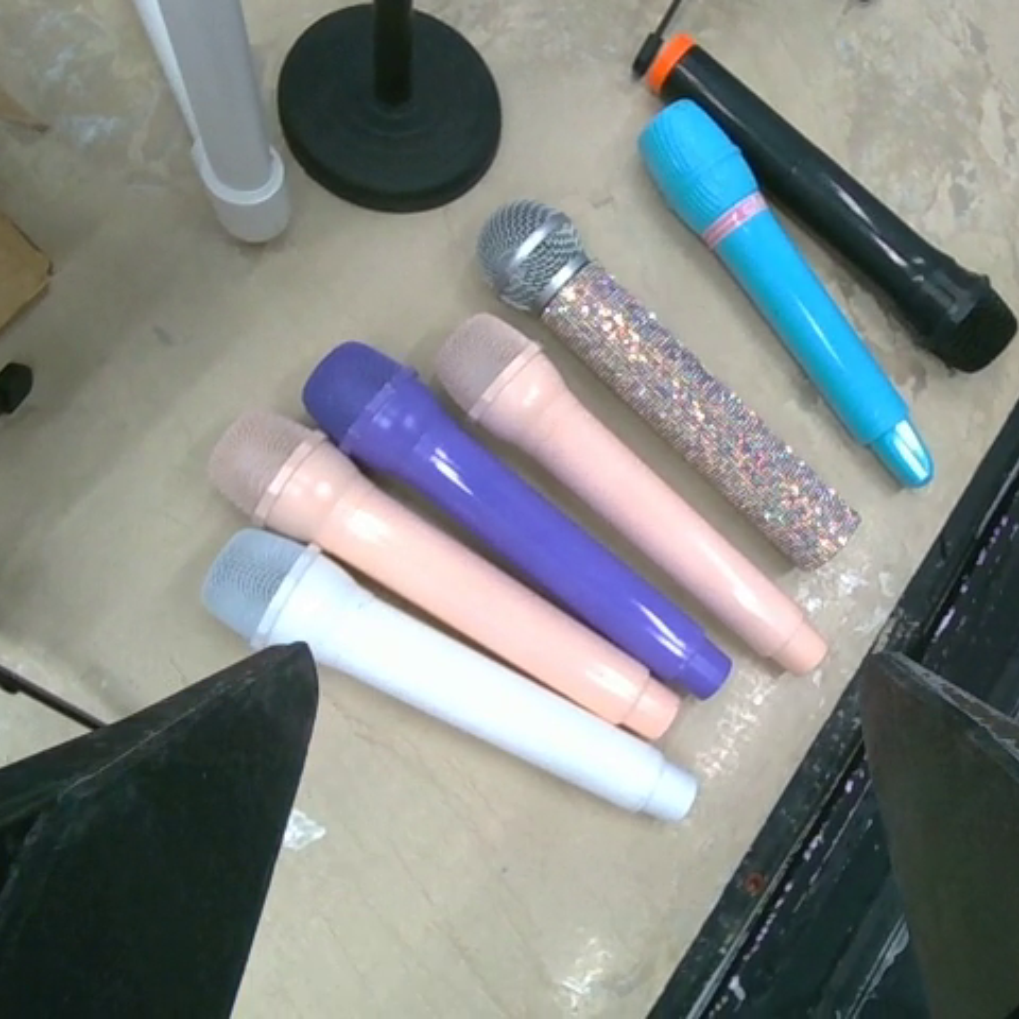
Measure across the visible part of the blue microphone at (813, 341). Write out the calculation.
Physical size: about 23.0 cm
Endpoints: (661, 113), (909, 484)
Size in the image = sqrt((909 - 661)^2 + (484 - 113)^2) = 446 px
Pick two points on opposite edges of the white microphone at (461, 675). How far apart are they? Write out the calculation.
Physical size: about 22.5 cm
Endpoints: (213, 568), (689, 773)
Size in the image = sqrt((689 - 213)^2 + (773 - 568)^2) = 518 px
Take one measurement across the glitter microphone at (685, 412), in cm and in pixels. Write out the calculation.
Physical size: about 23.0 cm
Endpoints: (493, 215), (828, 558)
Size in the image = sqrt((828 - 493)^2 + (558 - 215)^2) = 479 px
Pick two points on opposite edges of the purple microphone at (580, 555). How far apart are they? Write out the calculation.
Physical size: about 22.9 cm
Endpoints: (316, 366), (729, 661)
Size in the image = sqrt((729 - 316)^2 + (661 - 366)^2) = 508 px
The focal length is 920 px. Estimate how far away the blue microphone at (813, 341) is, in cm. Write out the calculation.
Depth = focal length * physical size / size in the image = 920 * 23.0 / 446 = 47.4 cm
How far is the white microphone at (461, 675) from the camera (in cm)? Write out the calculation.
Depth = focal length * physical size / size in the image = 920 * 22.5 / 518 = 40.0 cm
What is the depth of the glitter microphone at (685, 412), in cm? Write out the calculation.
Depth = focal length * physical size / size in the image = 920 * 23.0 / 479 = 44.2 cm
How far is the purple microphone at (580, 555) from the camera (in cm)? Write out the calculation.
Depth = focal length * physical size / size in the image = 920 * 22.9 / 508 = 41.5 cm
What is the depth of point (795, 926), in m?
0.445
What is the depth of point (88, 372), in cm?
41.2
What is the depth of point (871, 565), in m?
0.491
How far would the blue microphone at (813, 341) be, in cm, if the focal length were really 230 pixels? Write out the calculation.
Depth = focal length * physical size / size in the image = 230 * 23.0 / 446 = 11.9 cm
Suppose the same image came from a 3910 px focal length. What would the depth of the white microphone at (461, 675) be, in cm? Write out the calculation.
Depth = focal length * physical size / size in the image = 3910 * 22.5 / 518 = 169.8 cm
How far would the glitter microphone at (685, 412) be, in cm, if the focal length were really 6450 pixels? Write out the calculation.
Depth = focal length * physical size / size in the image = 6450 * 23.0 / 479 = 309.7 cm
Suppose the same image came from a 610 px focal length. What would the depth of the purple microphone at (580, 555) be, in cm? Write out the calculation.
Depth = focal length * physical size / size in the image = 610 * 22.9 / 508 = 27.5 cm
